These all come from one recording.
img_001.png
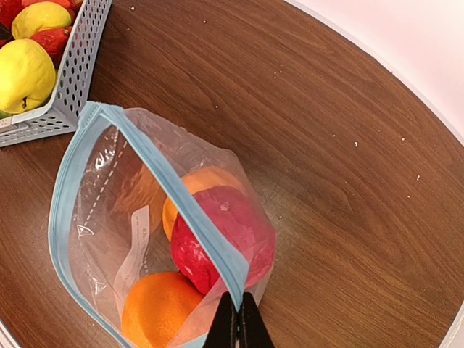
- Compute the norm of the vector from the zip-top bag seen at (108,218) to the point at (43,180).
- 11.8cm
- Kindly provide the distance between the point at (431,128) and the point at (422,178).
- 9.3cm
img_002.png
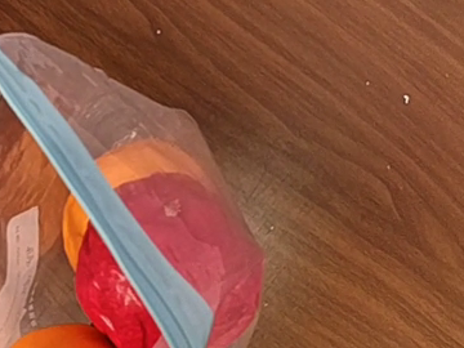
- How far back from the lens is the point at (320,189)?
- 27.9cm
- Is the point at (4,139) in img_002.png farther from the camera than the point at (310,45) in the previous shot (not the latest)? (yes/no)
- no
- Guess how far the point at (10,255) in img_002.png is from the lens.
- 25.6cm
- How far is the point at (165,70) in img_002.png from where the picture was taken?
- 27.8cm
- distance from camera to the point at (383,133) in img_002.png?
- 29.2cm
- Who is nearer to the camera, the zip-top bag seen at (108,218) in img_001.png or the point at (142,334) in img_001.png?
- the point at (142,334) in img_001.png
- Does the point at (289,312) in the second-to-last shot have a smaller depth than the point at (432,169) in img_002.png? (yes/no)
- yes
